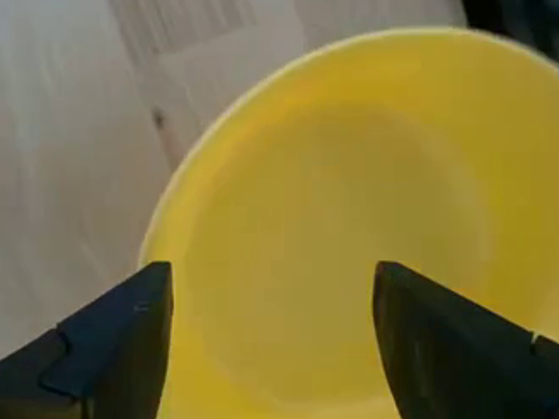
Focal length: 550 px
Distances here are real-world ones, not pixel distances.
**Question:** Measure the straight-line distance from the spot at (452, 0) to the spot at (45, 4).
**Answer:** 109 millimetres

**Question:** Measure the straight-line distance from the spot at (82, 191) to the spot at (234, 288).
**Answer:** 47 millimetres

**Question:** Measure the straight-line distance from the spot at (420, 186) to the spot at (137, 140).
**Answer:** 74 millimetres

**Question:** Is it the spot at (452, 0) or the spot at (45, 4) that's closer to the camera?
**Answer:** The spot at (45, 4)

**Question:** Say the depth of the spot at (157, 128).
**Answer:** 140 millimetres

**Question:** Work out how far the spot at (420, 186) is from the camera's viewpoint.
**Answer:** 149 millimetres

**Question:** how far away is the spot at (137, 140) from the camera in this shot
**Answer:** 139 millimetres

